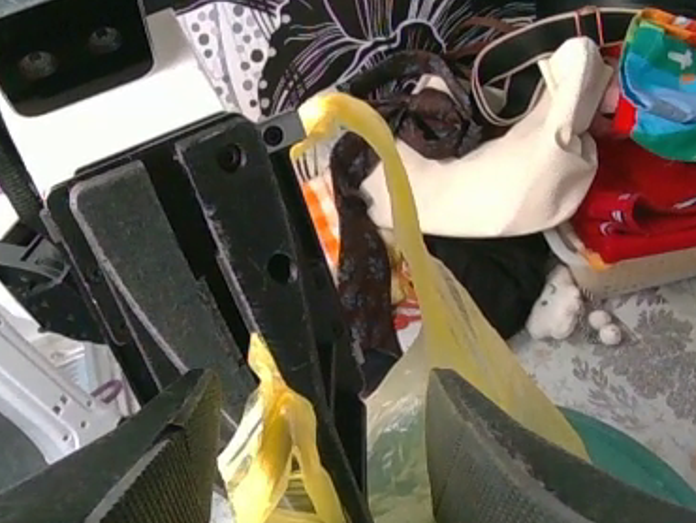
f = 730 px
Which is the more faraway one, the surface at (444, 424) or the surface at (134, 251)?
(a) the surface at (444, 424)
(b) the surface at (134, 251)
(b)
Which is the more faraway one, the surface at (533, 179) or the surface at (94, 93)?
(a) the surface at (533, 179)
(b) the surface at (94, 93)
(a)
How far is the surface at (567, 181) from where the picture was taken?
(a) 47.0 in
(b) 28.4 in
(b)
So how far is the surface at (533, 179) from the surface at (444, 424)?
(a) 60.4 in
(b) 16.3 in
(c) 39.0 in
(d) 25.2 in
(d)
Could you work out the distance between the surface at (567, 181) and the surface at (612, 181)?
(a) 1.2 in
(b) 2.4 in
(b)
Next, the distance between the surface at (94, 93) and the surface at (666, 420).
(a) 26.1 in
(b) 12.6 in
(a)
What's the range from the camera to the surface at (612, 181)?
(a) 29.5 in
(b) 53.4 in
(a)
